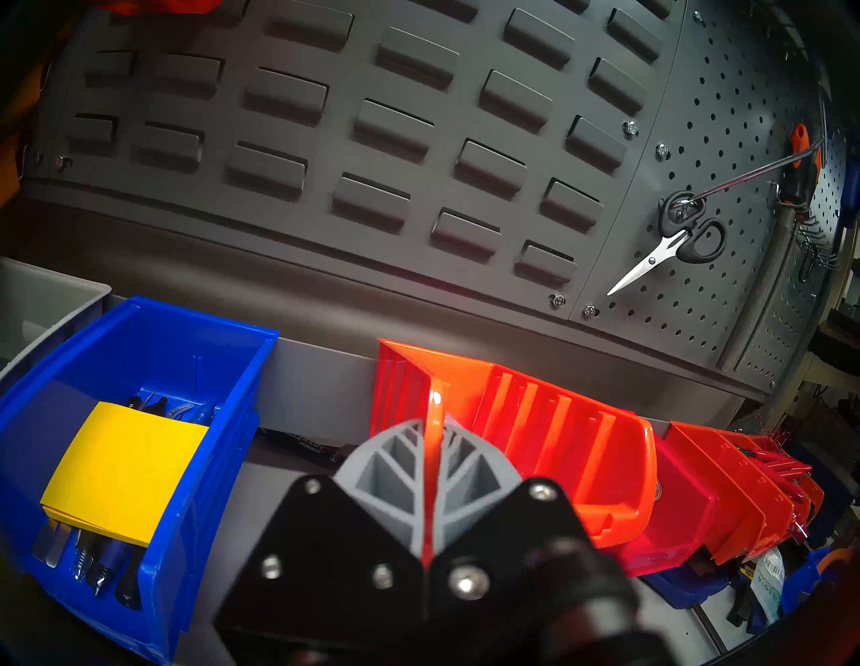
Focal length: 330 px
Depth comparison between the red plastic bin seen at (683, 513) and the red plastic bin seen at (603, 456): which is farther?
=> the red plastic bin seen at (683, 513)
